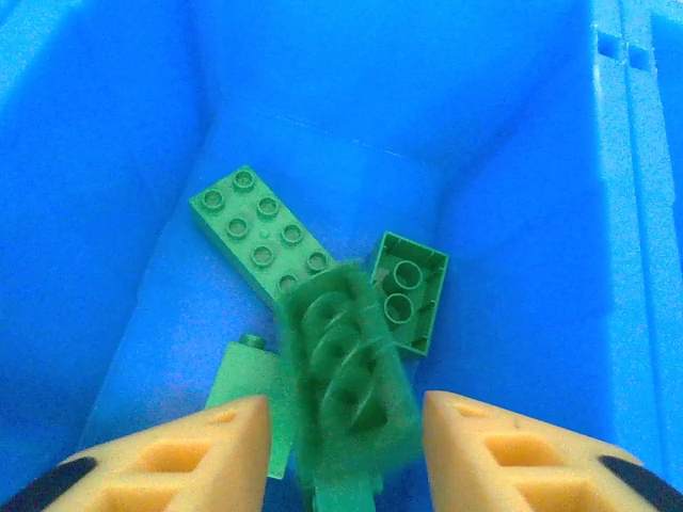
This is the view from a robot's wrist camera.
> From this vantage point, how far off is the point at (463, 91)? Reply in plain English.
From the lens, the point at (463, 91) is about 17.9 cm away.
> From this vantage point, how far off is the blue tray near (372, 74)? Reply in plain English.
From the lens, the blue tray near (372, 74) is about 18.3 cm away.
> From this vantage point, how far off is the point at (657, 156)? Reply in plain English.
From the lens, the point at (657, 156) is about 11.4 cm away.
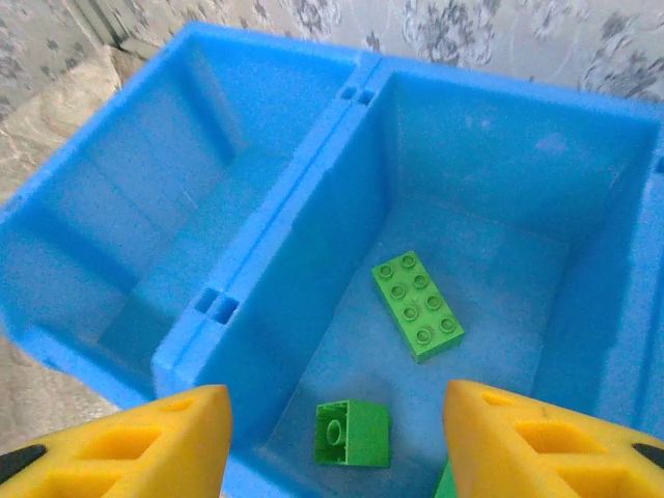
> From this vantage point, how far off is the blue containers near (311, 197)? Reply in plain English.
From the lens, the blue containers near (311, 197) is about 19.3 cm away.
> From this vantage point, how far off is the flat green lego near (417, 306)? Reply in plain English.
From the lens, the flat green lego near (417, 306) is about 25.0 cm away.
> From this vantage point, how far off is the small green lego near (353, 433)? Reply in plain English.
From the lens, the small green lego near (353, 433) is about 21.0 cm away.
